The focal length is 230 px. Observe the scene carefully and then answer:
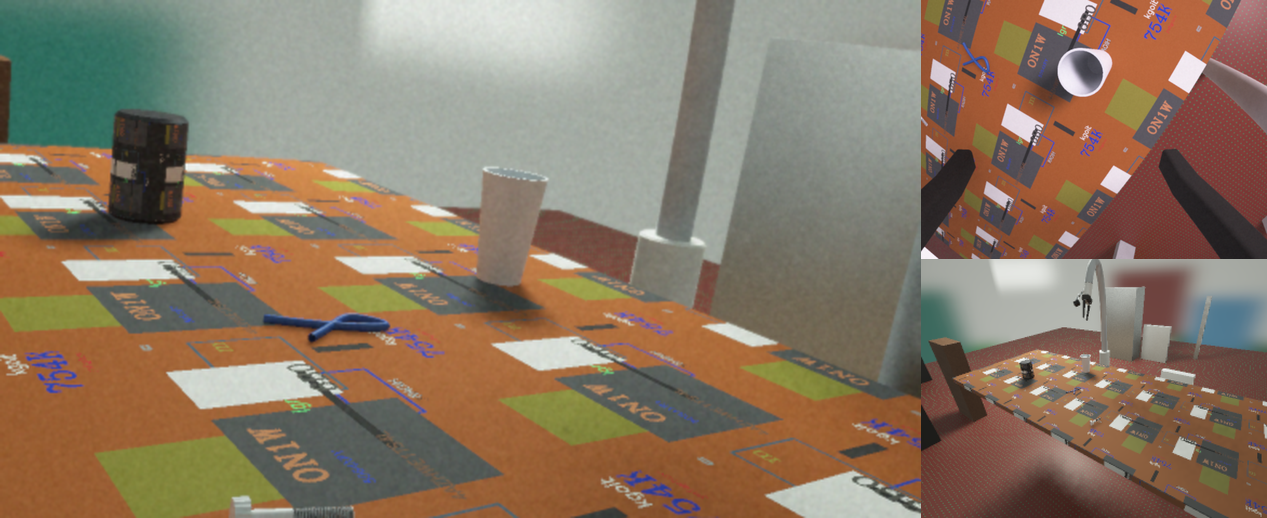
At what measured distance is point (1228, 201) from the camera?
1365 millimetres

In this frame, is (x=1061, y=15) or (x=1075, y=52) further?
(x=1061, y=15)

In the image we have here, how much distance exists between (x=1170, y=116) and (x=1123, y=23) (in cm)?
18.2

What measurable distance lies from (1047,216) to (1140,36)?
0.490 meters

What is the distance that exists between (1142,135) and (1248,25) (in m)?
1.043

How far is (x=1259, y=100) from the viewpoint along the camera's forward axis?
1.400ft

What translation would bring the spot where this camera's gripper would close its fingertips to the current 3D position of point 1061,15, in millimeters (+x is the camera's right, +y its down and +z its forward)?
(-44, -217, 290)

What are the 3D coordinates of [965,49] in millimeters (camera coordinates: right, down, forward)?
(-285, -181, 451)

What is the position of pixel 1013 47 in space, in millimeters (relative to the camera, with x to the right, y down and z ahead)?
(-159, -166, 430)

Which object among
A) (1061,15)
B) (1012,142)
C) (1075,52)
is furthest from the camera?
(1012,142)

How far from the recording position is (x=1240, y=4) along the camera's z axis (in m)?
0.929

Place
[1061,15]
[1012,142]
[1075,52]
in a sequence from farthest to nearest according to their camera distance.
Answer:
1. [1012,142]
2. [1061,15]
3. [1075,52]

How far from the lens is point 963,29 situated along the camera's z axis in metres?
0.438

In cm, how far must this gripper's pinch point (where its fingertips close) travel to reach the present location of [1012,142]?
46.5

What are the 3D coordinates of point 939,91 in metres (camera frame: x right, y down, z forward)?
(-0.409, -0.103, 0.525)

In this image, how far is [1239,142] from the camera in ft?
3.963

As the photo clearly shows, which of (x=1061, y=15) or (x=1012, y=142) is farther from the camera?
(x=1012, y=142)

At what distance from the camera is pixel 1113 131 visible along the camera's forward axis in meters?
0.449

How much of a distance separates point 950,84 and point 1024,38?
0.830ft

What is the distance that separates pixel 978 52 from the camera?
452 millimetres

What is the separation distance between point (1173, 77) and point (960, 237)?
98.5 cm

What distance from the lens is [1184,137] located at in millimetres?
1288

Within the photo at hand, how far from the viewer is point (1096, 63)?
0.401m

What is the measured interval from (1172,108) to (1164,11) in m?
0.169
